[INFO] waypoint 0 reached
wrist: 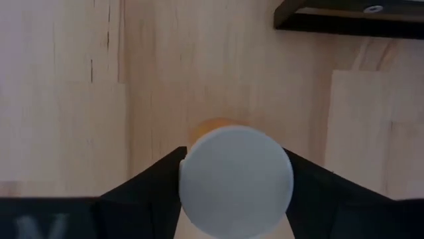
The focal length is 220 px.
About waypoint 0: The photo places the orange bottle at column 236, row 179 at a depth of 7.9 cm.
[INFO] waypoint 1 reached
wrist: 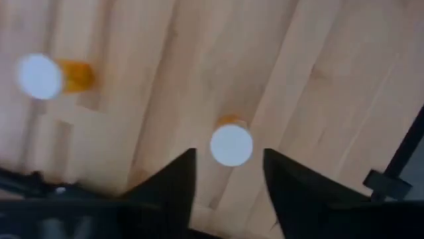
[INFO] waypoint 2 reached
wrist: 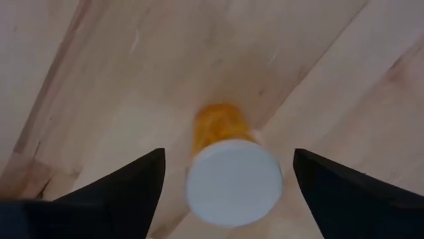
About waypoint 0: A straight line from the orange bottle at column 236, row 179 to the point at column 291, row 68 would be 9.7 cm long.
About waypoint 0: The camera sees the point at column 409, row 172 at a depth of 16.0 cm.
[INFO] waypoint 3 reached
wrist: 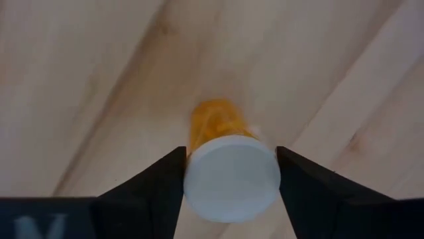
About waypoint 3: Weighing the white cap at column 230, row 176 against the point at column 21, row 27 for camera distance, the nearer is the white cap at column 230, row 176.
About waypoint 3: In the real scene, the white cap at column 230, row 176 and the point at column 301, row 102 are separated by 10.4 cm, point to point.
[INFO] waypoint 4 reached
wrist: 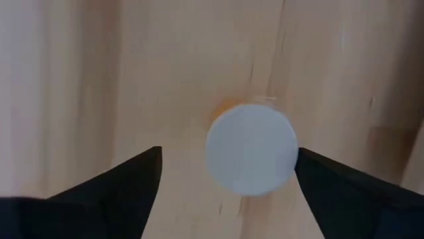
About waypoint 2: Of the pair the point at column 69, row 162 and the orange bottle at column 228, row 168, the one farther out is the point at column 69, row 162.
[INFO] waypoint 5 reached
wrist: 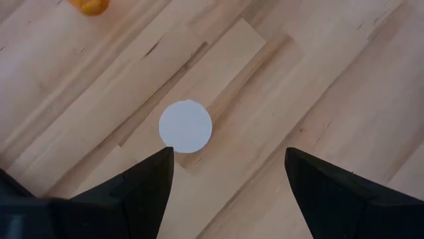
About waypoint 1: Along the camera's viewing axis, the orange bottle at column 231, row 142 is 22.3 cm out.
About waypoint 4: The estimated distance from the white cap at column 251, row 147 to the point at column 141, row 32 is 11.3 cm.
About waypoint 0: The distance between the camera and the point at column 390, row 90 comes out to 15.1 cm.
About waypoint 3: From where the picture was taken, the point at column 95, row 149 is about 15.2 cm away.
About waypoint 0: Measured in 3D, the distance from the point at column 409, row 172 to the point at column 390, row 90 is 6.5 cm.
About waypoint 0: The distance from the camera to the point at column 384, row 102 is 15.2 cm.
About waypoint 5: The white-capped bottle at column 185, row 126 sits 18.5 cm from the camera.
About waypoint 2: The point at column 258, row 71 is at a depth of 14.5 cm.
